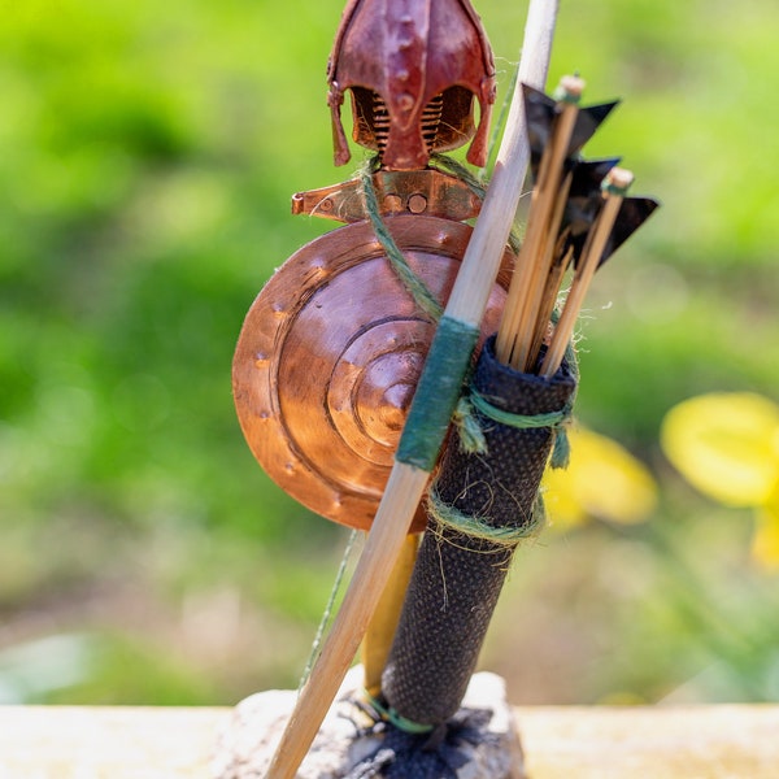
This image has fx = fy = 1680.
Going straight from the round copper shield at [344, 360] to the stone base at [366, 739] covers 2.9 inches.
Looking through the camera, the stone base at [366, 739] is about 11.4 inches away.
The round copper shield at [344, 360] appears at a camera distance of 10.2 inches.
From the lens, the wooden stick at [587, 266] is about 9.3 inches away.
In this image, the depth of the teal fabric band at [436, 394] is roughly 9.8 inches.
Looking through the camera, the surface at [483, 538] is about 10.0 inches away.
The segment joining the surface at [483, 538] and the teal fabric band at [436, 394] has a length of 0.9 inches.
